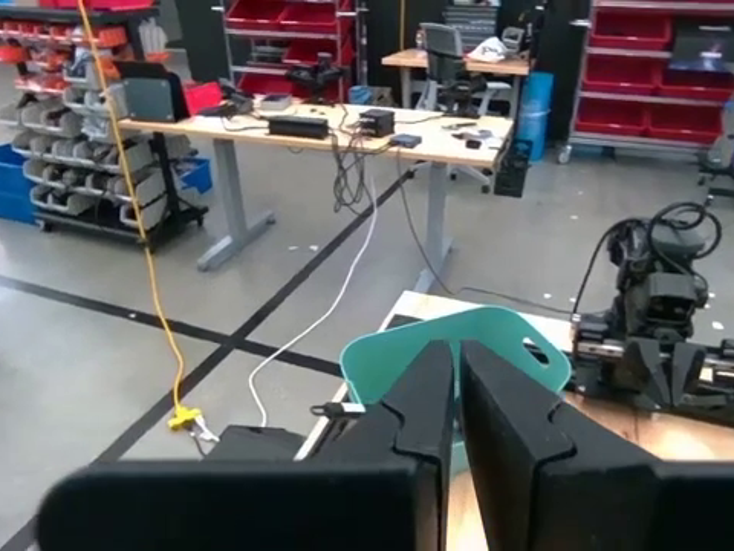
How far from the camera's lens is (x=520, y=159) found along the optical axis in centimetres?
405.1

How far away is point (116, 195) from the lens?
9.304 ft

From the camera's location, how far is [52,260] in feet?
9.574

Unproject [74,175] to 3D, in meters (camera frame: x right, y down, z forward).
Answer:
(-1.651, -0.567, 2.947)

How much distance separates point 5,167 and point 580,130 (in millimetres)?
4340

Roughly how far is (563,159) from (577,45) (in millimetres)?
970

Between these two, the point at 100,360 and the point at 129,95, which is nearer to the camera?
the point at 100,360

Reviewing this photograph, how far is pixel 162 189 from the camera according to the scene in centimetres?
298.0

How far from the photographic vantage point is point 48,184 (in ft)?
9.863

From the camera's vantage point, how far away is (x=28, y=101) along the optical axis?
2905 mm

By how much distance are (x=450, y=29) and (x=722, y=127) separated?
2.444 metres

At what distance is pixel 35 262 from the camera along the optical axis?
2921mm

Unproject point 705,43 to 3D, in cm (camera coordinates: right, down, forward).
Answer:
(260.1, -178.4, 356.9)

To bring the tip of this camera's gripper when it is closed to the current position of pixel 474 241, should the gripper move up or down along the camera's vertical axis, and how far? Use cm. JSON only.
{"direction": "up", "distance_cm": 23.6}

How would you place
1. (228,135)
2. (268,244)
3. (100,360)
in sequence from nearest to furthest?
(100,360)
(228,135)
(268,244)

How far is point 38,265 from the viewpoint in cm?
288.8

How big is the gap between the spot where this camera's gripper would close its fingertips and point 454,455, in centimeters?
52.3

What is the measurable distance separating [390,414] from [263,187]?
396.2cm

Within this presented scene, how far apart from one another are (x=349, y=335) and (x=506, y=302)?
2.751 feet

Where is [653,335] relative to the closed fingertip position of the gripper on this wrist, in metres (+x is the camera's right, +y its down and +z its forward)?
(0.314, 0.050, 0.438)

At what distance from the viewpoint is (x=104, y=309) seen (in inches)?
98.81

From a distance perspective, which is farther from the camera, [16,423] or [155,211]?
[155,211]

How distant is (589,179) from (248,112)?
9.242 ft

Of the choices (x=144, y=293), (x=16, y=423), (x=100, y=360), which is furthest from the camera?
(x=144, y=293)

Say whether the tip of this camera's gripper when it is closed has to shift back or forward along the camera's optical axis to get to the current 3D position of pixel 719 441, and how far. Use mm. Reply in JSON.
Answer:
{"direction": "forward", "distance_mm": 531}

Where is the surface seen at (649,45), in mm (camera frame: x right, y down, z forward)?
(2297, -1877, 3829)

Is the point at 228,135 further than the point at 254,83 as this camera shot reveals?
No
